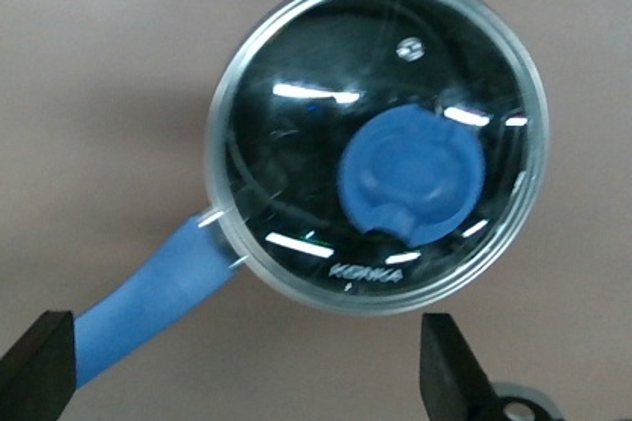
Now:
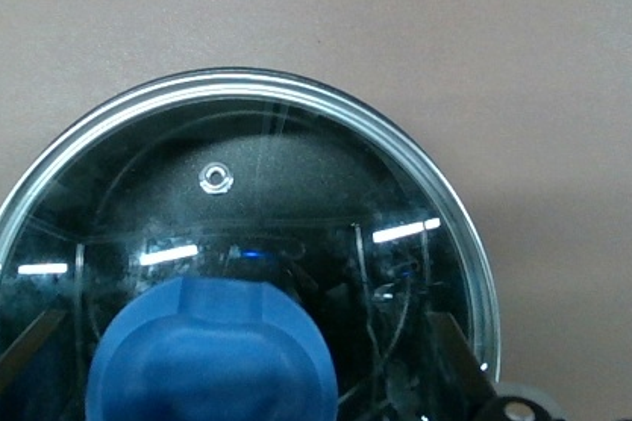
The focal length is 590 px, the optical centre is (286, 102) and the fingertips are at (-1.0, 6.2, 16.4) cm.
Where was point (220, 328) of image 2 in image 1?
[423, 141]
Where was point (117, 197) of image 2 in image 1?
[340, 43]
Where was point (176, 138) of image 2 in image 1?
[381, 13]
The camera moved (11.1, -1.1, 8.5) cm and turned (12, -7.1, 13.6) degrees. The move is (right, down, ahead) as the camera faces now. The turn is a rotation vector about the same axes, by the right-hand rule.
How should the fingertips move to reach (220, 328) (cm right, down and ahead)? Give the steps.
Same point in image 1: (423, 141)
Lens distortion: small
Corrected for the turn = (423, 141) rotated by (-12, 7.1, -13.6) degrees = (529, 226)
Shift in x = 529 - 220 = 309 px
Pixels from centre = 529 - 286 = 243 px
Depth = (focal length * move right - pixels from centre * move ahead) / shift = (590 * 11.1 - 243 * 8.5) / 309 = (6549 - 2065.5) / 309 = 4483.5 / 309 = 14.5 cm
Right of the camera = (x - centre x) * depth / focal length = (220 - 286) * 14.5 / 590 = -1.6 cm
Down from the camera = (y - centre y) * depth / focal length = (328 - 102) * 14.5 / 590 = 5.6 cm
From the fingertips = (right, down, depth) - fingertips = (-1.6, 5.6, 14.5) - (-1.0, 6.2, 16.4) = (-0.6, -0.6, -1.9) cm
Between the fingers? yes
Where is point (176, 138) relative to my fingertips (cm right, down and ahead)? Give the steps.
Same point in image 1: (381, 13)
Lens distortion: small
Corrected for the turn = (381, 13) rotated by (-12, 7.1, -13.6) degrees = (446, 107)
Shift in x = 446 - 176 = 270 px
Pixels from centre = 446 - 286 = 160 px
Depth = (focal length * move right - pixels from centre * move ahead) / shift = (590 * 11.1 - 160 * 8.5) / 270 = (6549 - 1360) / 270 = 5189 / 270 = 19.2 cm
Right of the camera = (x - centre x) * depth / focal length = (176 - 286) * 19.2 / 590 = -3.6 cm
Down from the camera = (y - centre y) * depth / focal length = (138 - 102) * 19.2 / 590 = 1.2 cm
From the fingertips = (right, down, depth) - fingertips = (-3.6, 1.2, 19.2) - (-1.0, 6.2, 16.4) = (-2.6, -5.0, 2.8) cm
Between the fingers? no
